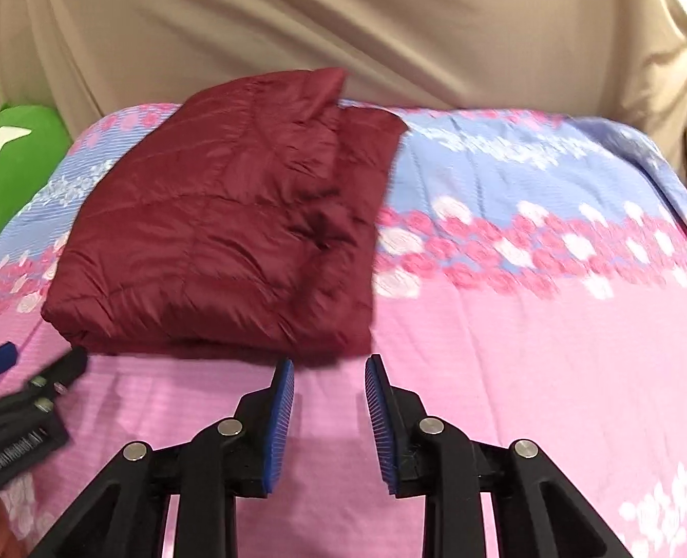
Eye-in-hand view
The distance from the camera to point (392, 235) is 26.0 centimeters.
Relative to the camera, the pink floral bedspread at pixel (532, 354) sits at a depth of 17.1 centimeters.
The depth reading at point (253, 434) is 7.6 centimeters.
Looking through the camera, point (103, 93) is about 38.8 centimeters away.
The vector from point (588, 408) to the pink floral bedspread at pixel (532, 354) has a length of 5.4 centimeters.
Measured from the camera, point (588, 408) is 13.6 centimeters away.
